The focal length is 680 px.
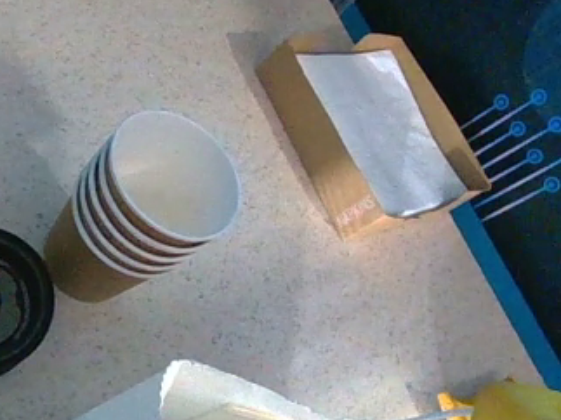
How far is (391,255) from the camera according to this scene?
720 millimetres

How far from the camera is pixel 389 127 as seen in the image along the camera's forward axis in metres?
0.771

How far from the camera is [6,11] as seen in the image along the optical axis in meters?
0.546

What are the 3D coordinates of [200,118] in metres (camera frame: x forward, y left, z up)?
(0.636, 0.076, 0.087)

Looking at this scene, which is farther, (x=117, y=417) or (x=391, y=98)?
(x=391, y=98)

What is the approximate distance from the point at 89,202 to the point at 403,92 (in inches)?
20.60

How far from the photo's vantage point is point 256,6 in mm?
784

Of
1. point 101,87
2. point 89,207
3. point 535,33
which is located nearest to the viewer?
point 89,207

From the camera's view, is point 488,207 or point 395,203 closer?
point 395,203

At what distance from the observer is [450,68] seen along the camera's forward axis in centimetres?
87.1

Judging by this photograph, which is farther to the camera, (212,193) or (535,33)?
(535,33)

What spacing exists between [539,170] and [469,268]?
138 millimetres

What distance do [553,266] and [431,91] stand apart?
0.788 ft

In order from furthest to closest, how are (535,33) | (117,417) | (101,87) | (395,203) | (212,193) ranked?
(535,33)
(395,203)
(101,87)
(212,193)
(117,417)

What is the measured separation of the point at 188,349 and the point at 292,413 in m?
0.313

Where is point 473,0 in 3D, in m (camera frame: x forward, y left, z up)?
(0.837, -0.228, 0.251)

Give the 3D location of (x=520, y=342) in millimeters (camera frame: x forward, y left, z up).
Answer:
(790, -256, -143)

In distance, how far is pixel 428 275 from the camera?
0.742 metres

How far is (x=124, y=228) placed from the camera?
37.1 centimetres

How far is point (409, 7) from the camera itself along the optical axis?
897 millimetres

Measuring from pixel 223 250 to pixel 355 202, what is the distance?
15.5cm

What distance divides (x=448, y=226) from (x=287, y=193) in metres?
0.237

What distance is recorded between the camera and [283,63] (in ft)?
2.284
